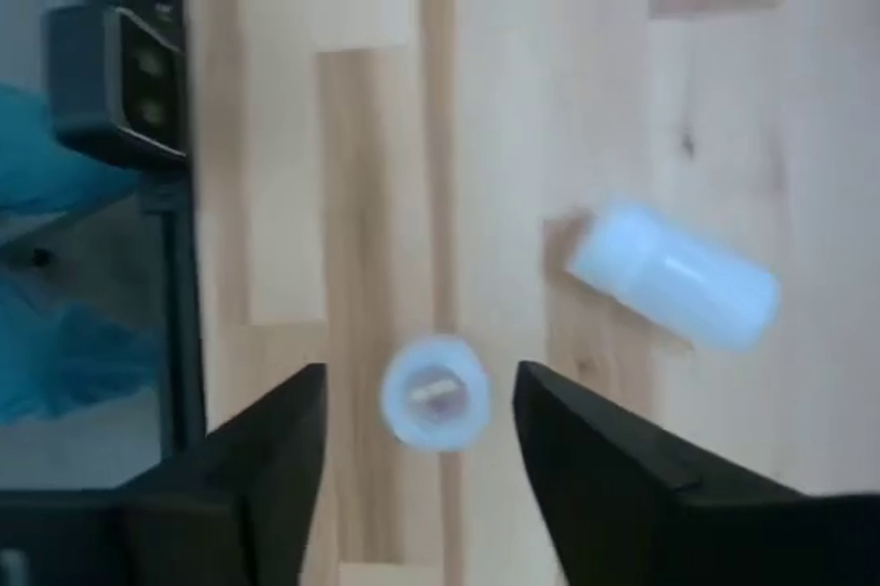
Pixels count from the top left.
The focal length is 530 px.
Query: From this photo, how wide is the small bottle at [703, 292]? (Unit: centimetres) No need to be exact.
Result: about 3 cm
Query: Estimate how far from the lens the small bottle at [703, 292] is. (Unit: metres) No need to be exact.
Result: about 0.17 m
